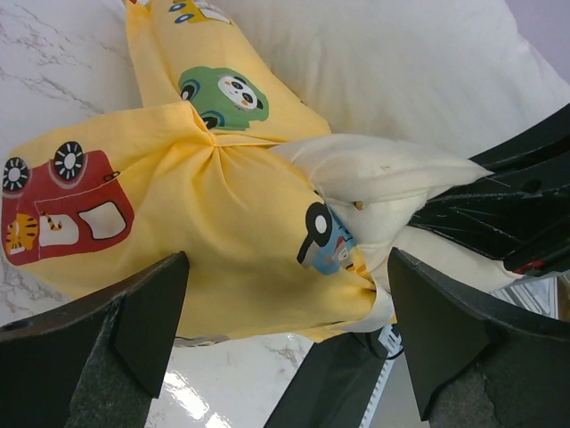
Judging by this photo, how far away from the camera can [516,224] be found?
0.663 feet

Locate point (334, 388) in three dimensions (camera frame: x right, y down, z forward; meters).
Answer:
(0.057, 0.222, 0.447)

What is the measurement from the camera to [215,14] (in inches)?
12.42

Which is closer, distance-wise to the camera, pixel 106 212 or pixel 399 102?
pixel 106 212

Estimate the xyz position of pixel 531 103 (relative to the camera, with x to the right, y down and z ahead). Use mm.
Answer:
(313, -144, 448)

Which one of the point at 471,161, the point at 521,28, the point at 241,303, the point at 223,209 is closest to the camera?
the point at 223,209

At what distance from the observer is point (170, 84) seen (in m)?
0.254

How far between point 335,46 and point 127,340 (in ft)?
1.426

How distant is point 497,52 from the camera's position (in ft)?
1.438

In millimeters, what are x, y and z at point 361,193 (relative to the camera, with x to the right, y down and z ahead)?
(34, -10, 169)

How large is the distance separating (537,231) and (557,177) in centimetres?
4.1

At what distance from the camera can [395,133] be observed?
456mm

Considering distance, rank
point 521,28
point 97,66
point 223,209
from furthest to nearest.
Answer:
point 521,28
point 97,66
point 223,209

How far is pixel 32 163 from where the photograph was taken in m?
0.158

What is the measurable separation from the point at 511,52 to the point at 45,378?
0.560 metres

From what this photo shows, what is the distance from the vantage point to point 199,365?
1.190 ft

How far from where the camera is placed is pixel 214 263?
149 millimetres

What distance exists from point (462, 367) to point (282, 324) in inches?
4.40

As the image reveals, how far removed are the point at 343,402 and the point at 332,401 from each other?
0.018 meters

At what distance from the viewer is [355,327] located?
9.21 inches

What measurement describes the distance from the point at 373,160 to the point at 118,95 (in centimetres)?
38.0

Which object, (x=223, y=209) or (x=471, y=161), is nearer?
(x=223, y=209)

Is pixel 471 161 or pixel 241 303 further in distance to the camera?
pixel 471 161
